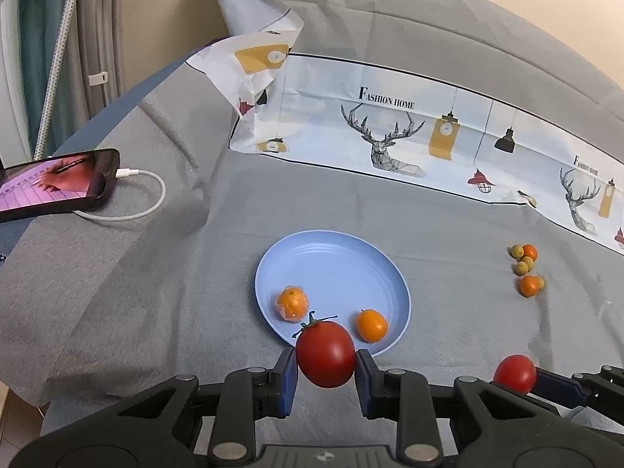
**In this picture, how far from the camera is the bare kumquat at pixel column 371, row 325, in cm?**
Around 36.8 centimeters.

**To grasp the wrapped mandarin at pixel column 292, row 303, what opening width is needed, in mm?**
It's about 38 millimeters across.

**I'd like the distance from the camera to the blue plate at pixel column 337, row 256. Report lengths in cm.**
It's about 44.8 centimeters away.

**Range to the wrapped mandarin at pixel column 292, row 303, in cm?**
About 35.3 centimeters.

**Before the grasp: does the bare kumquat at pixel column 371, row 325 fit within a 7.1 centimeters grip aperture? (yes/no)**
Yes.

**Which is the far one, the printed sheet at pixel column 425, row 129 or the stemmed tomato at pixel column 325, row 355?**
Farther: the printed sheet

